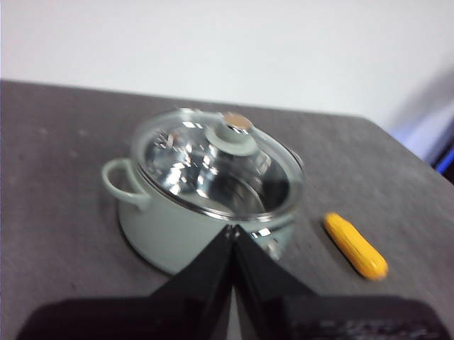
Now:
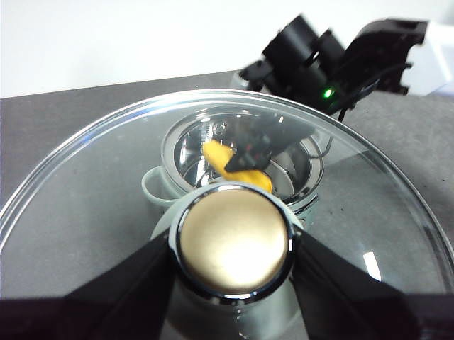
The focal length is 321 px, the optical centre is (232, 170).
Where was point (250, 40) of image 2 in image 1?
[235, 74]
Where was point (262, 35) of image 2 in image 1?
[247, 72]
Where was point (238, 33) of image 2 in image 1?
[225, 65]
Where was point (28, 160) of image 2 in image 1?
out of view
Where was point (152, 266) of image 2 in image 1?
on the gripper
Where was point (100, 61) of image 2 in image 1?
[78, 58]
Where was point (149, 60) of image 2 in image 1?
[131, 70]
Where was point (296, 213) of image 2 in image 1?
[271, 231]
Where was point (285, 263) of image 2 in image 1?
on the gripper
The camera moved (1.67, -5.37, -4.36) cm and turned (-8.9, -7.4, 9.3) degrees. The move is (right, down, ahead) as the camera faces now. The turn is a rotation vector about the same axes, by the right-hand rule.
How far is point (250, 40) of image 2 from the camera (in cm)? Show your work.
Match in image 1: (235, 74)
Lens distortion: small
Corrected for the turn = (235, 74) rotated by (8.9, 7.4, -9.3) degrees = (257, 13)
Shift in y = 13 - 40 = -27 px
Pixels from centre = 13 - 170 = -157 px
Depth = (focal length · move down - pixels from centre · move ahead) / shift = (321 · (-5.37) - (-157) · (-4.36)) / (-27) = (-1723.77 - 684.52) / (-27) = -2408.29 / (-27) = 89.2 cm
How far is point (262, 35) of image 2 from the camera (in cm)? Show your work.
Match in image 1: (247, 72)
Lens distortion: small
Corrected for the turn = (247, 72) rotated by (8.9, 7.4, -9.3) degrees = (270, 8)
Shift in y = 8 - 35 = -27 px
Pixels from centre = 8 - 170 = -162 px
Depth = (focal length · move down - pixels from centre · move ahead) / shift = (321 · (-5.37) - (-162) · (-4.36)) / (-27) = (-1723.77 - 706.32) / (-27) = -2430.09 / (-27) = 90.0 cm
